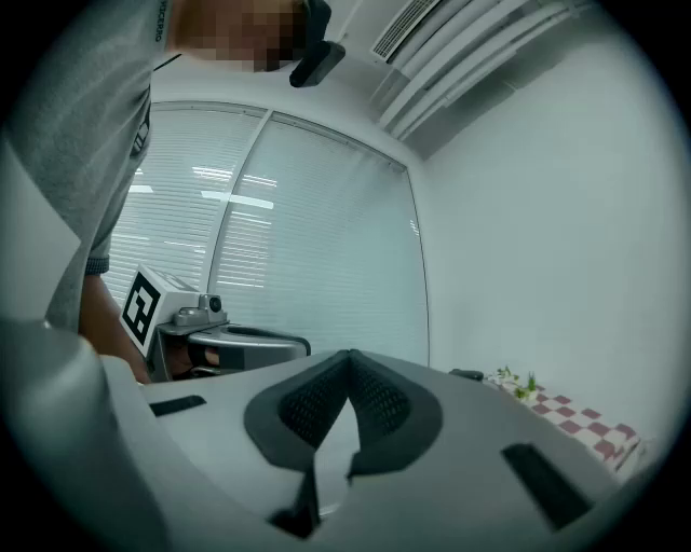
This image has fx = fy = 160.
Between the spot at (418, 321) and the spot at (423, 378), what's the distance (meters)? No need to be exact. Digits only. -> 0.95
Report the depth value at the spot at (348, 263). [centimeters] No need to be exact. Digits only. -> 77
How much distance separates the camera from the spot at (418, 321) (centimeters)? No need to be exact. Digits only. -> 90
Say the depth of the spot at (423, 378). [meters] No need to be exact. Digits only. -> 0.07
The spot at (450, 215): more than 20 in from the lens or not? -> Yes.
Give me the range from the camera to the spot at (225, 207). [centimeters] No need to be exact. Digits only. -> 55
